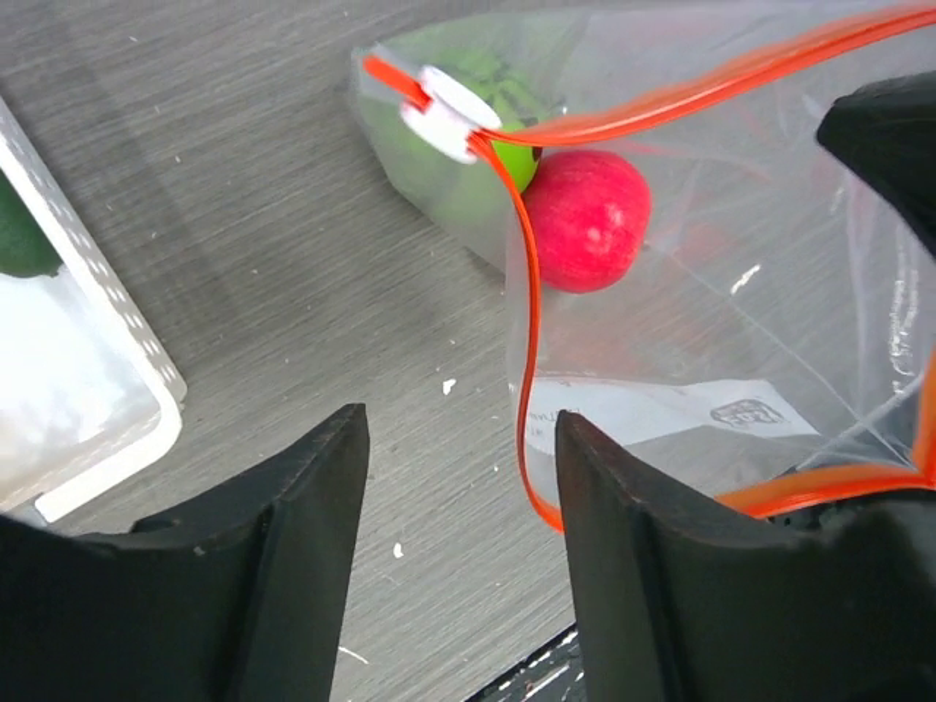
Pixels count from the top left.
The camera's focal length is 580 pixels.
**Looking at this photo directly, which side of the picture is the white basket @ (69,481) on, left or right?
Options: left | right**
left

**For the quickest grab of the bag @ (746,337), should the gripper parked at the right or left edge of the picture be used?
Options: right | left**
right

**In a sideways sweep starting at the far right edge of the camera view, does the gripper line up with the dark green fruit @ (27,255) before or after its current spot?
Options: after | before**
after

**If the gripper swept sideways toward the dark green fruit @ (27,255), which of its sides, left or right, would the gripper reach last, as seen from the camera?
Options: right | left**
left

